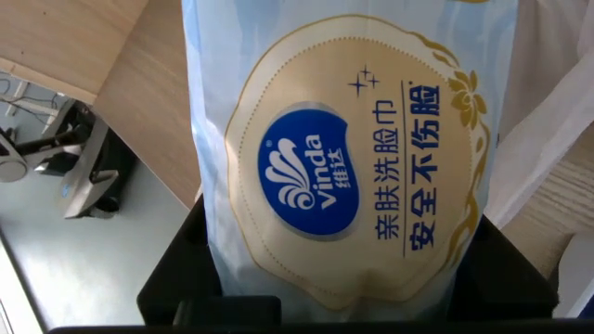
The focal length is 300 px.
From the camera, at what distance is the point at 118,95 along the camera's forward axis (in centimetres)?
51.0

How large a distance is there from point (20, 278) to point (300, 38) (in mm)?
2468

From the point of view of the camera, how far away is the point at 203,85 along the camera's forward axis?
0.071 m

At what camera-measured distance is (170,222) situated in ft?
4.172

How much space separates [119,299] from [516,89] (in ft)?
5.242

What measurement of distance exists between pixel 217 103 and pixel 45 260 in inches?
87.29

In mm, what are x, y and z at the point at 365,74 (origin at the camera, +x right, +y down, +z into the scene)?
(14, -19, 63)

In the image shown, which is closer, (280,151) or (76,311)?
(280,151)

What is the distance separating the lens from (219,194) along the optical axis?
73 mm

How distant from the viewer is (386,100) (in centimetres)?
6.3

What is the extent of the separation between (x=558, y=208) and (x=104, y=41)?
634 millimetres

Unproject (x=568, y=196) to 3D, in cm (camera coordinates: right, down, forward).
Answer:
(19.4, 2.1, 21.5)

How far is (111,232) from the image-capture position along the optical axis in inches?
56.86

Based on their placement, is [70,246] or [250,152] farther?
[70,246]

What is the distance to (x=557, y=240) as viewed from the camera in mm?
212

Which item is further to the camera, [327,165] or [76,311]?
[76,311]

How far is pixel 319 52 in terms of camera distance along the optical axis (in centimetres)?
6.5
